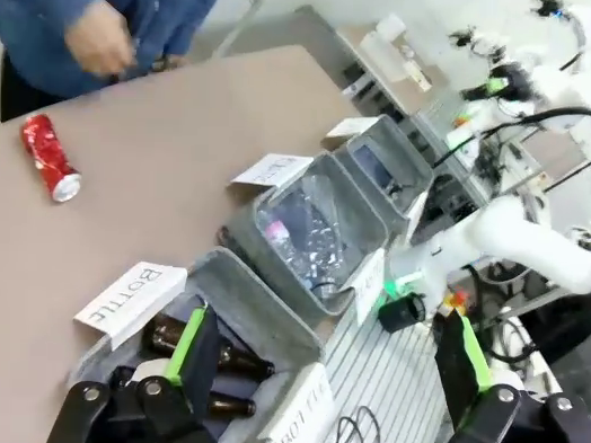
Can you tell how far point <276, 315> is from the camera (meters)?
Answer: About 0.577 m.
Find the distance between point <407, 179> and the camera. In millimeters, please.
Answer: I'd estimate 1070 mm.
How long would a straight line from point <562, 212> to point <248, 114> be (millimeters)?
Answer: Estimated: 3056 mm.
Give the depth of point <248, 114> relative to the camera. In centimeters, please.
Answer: The camera is 92.4 cm from point <248, 114>.
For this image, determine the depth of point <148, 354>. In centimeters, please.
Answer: Point <148, 354> sits about 50.1 cm away.
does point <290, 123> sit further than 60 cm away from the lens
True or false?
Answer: true
